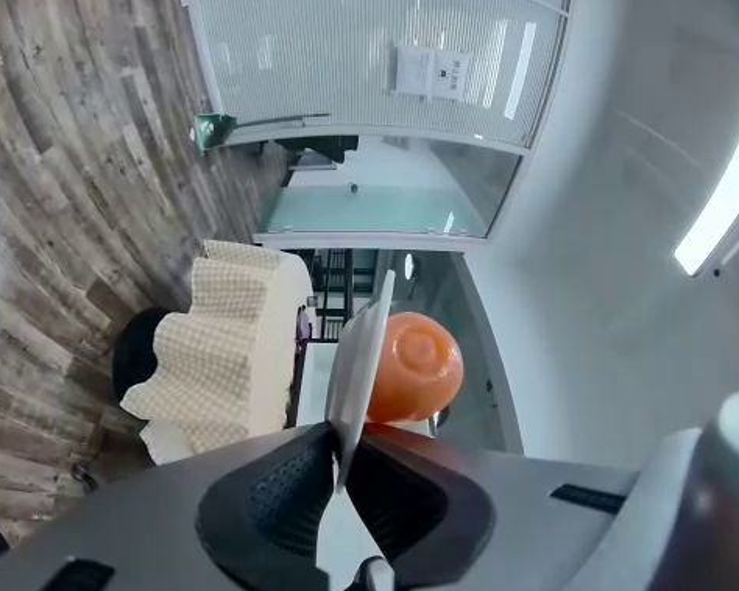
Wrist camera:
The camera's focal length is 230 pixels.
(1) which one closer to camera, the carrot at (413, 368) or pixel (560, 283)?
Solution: The carrot at (413, 368)
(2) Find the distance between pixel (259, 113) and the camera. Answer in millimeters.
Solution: 1257 mm
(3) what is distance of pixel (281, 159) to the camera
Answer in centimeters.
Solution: 275.8 cm
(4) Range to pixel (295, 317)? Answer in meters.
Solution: 0.829 m
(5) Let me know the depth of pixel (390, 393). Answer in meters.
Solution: 0.101 m
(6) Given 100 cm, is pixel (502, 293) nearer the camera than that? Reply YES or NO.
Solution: NO
